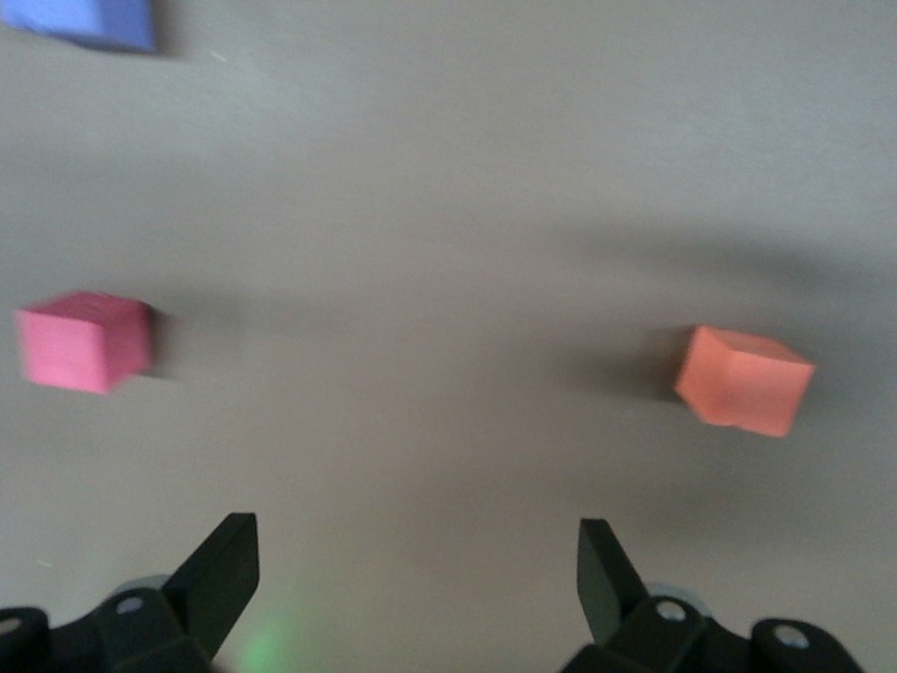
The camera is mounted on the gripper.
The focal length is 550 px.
### Determine whether the gripper fingers lie to the left or right of the pinkish-red cube near (83, 342) in image coordinates.
right

### Hey, is the orange block near (744, 377) at most 100 millimeters away from the gripper's fingertips if you measure in a straight line?
no

### robot gripper, avoid the pinkish-red cube near (83, 342): which vertical image direction?
down

### Suppose the gripper extends 300 millimeters forward. Do the fingertips end up beyond the point level with the pinkish-red cube near (83, 342)?
yes

